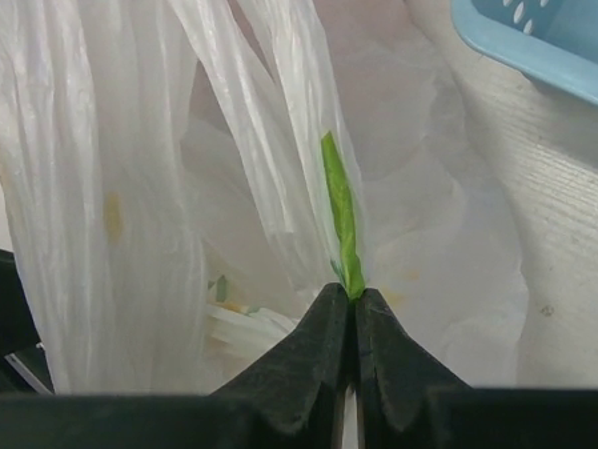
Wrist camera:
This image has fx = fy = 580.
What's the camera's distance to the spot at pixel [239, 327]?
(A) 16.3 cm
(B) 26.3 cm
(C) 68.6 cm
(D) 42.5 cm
A
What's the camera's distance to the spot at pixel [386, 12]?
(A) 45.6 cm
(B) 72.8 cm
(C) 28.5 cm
C
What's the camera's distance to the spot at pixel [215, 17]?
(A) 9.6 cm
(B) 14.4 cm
B
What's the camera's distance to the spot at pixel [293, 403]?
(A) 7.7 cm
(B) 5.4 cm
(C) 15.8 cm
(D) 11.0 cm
A
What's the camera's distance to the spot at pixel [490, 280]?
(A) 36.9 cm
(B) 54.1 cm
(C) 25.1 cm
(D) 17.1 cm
C
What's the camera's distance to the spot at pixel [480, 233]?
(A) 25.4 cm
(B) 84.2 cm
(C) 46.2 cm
A
